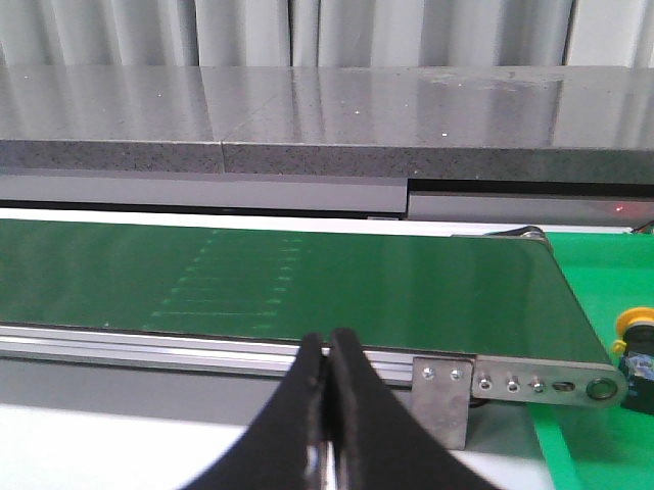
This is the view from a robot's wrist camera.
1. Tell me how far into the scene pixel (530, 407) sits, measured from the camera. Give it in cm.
The depth is 30.6 cm.
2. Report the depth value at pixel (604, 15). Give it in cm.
Approximately 104.0 cm.
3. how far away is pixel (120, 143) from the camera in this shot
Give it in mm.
Its depth is about 601 mm.
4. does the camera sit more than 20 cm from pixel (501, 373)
Yes
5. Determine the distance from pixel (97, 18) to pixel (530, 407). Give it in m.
The distance is about 1.211 m.
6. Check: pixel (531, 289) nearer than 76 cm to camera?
Yes
